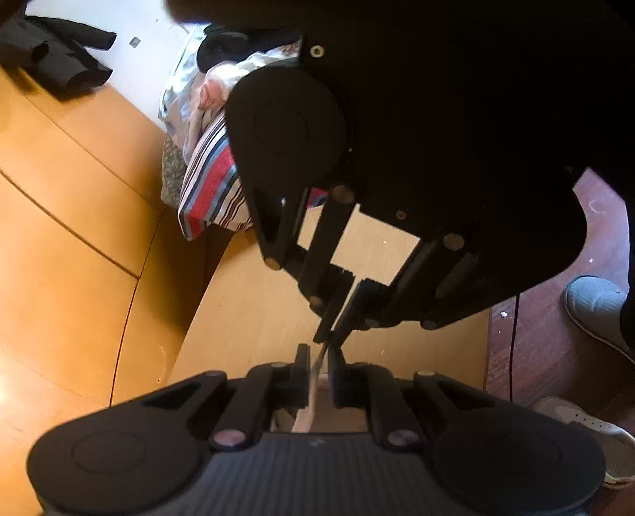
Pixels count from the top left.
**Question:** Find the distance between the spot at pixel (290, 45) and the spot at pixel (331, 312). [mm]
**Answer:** 471 mm.

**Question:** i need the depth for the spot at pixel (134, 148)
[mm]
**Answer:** 1117 mm.

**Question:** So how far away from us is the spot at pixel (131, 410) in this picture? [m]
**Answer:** 0.062 m.

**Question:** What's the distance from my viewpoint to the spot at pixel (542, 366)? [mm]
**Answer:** 474 mm.

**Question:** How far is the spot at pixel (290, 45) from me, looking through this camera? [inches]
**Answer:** 14.7 in.

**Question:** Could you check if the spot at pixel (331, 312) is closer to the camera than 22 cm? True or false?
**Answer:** True.

